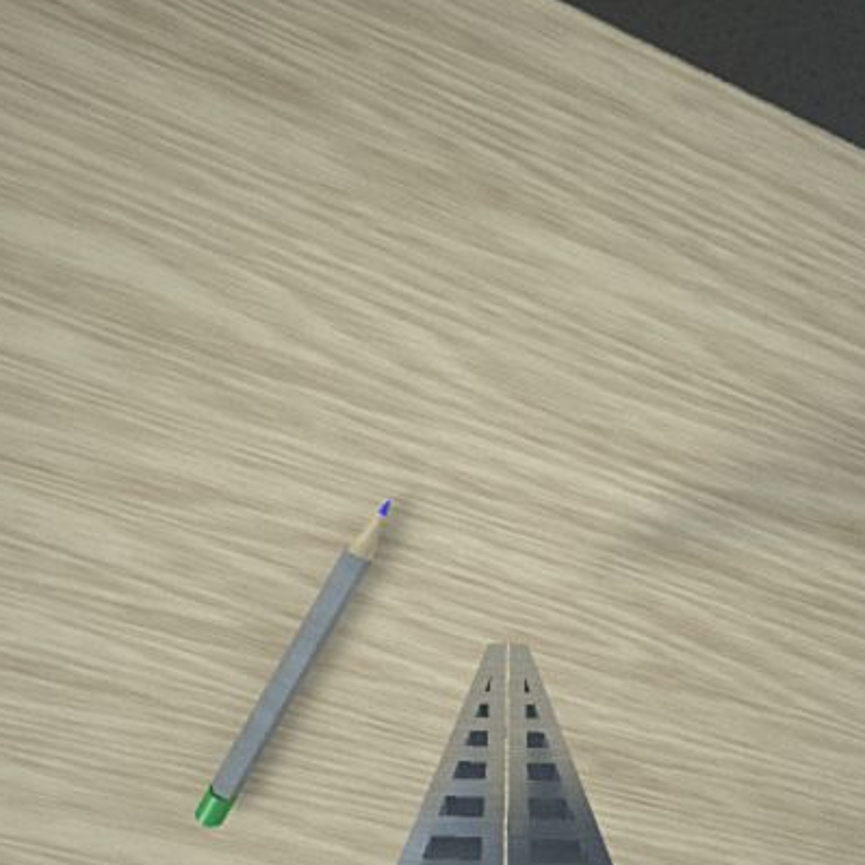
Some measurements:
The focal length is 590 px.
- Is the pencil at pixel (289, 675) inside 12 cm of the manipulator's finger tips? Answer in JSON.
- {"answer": true}
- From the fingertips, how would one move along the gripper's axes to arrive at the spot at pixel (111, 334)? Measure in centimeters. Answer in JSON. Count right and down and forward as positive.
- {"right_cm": -10.2, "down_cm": -6.9, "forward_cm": 3.9}
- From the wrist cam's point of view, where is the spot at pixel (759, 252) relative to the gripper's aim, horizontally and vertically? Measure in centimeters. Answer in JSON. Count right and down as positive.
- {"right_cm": 6.9, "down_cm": -8.6}
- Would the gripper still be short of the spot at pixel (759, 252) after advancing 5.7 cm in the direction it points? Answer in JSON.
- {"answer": true}
